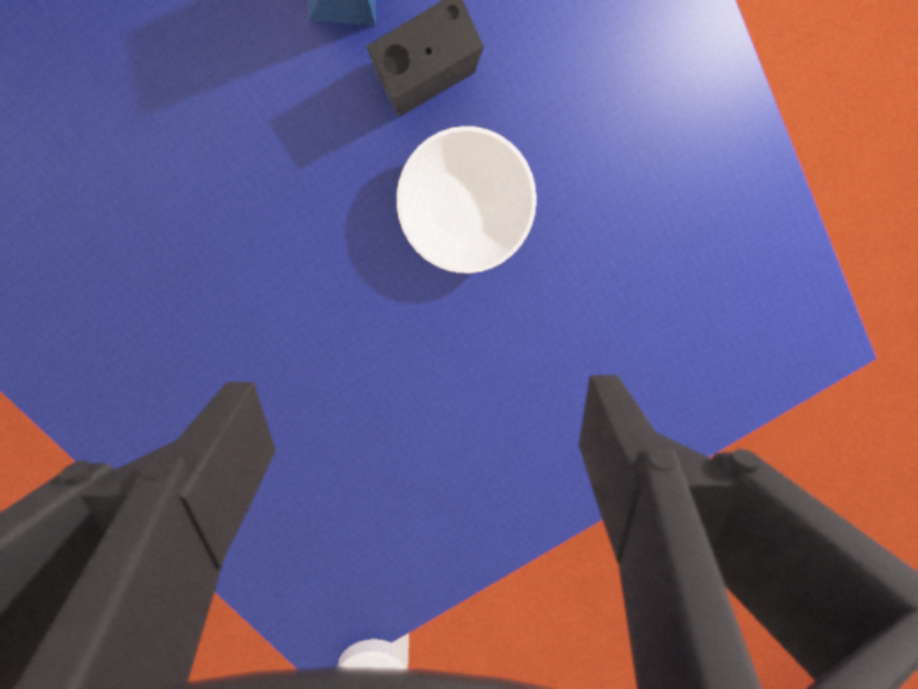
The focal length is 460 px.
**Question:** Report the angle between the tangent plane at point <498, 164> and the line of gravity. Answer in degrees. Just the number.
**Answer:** 39

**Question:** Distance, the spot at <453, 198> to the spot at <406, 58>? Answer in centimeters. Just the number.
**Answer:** 12.4

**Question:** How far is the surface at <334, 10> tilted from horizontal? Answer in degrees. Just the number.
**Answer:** 90

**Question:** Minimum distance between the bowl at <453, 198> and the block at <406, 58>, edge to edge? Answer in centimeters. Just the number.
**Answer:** 3.3

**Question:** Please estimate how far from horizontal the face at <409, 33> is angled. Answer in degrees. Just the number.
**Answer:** 0

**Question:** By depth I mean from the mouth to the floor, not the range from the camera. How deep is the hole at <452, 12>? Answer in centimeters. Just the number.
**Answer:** 0.4

